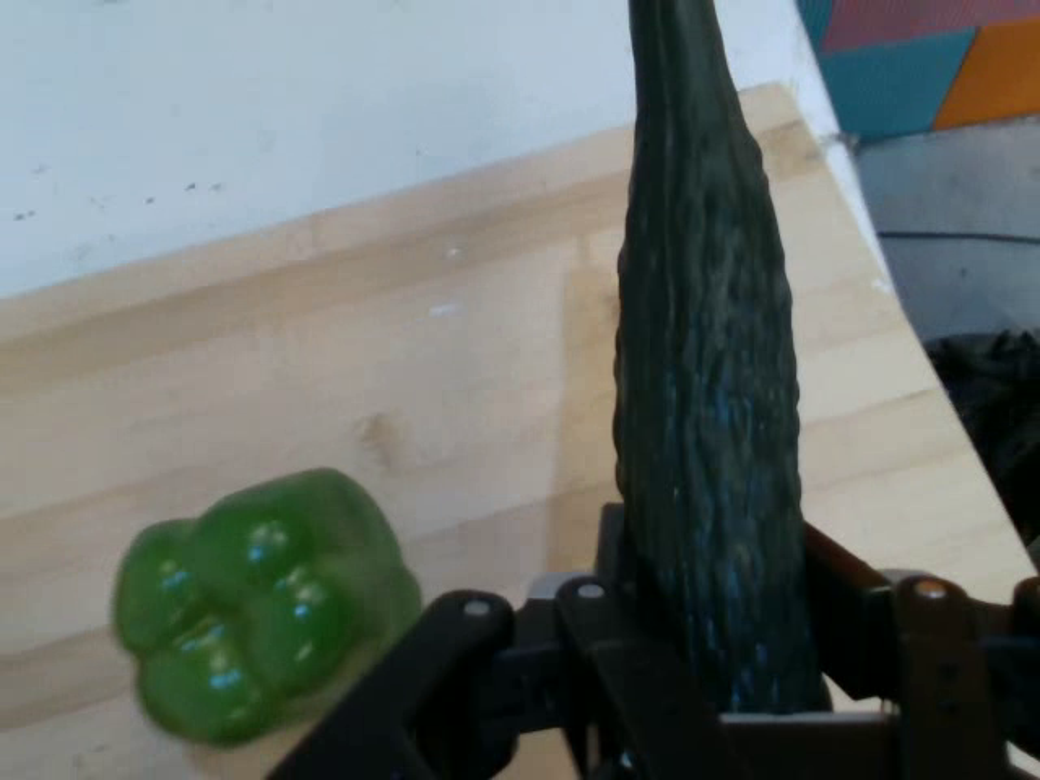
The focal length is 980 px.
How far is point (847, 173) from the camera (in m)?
0.39
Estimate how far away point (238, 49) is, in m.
0.45
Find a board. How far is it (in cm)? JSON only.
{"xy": [327, 376], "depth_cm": 35.7}
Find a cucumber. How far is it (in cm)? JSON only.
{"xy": [707, 376], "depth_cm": 14.9}
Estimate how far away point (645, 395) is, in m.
0.15
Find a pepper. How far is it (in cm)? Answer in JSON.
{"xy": [260, 605], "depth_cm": 24.4}
